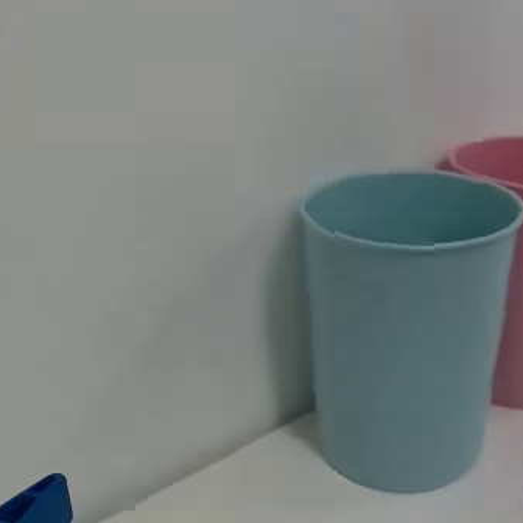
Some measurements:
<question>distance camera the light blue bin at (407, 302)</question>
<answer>40.7 centimeters</answer>
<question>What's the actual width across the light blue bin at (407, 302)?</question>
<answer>14.1 centimeters</answer>
